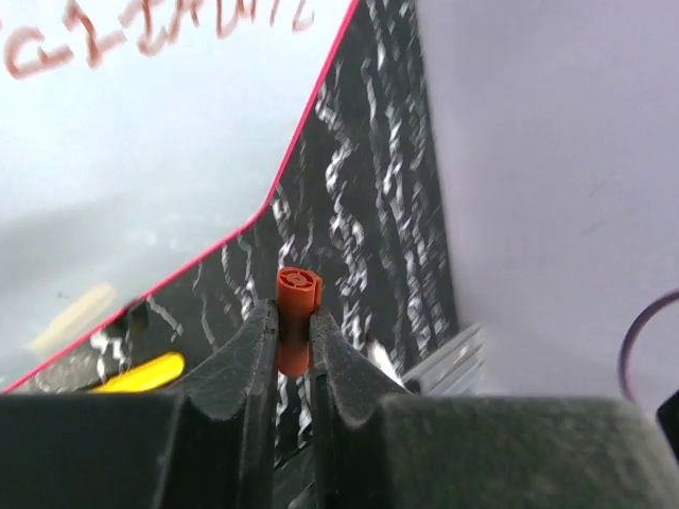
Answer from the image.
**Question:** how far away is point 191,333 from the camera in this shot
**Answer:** Point 191,333 sits about 37 centimetres away.

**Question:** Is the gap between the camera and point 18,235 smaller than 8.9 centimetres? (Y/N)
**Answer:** N

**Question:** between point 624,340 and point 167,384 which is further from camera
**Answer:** That would be point 624,340.

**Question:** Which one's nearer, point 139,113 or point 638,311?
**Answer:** Should be point 139,113.

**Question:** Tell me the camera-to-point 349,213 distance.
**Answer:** That's 53 centimetres.

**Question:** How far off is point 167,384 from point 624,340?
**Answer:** ~57 centimetres

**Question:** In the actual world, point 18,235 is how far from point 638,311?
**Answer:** Around 67 centimetres, point to point.

